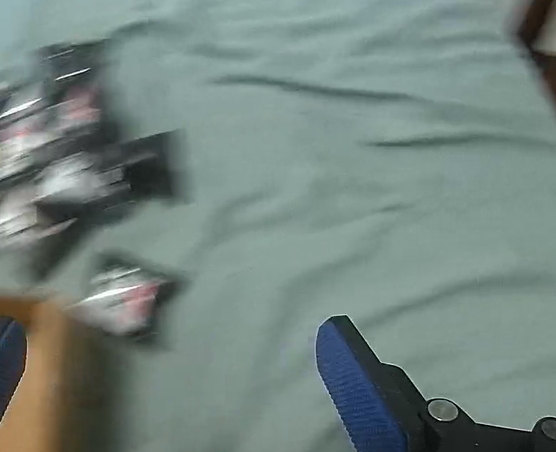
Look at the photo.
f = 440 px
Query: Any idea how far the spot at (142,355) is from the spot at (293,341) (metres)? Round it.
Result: It comes to 0.09 metres.
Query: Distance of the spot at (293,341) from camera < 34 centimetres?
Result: yep
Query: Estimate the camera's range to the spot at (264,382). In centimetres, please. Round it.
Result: 24 centimetres, roughly.
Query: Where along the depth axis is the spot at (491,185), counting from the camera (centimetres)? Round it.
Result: I'd estimate 32 centimetres.
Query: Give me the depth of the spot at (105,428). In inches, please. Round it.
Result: Around 9 inches.
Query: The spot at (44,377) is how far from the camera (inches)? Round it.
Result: It's 6 inches away.
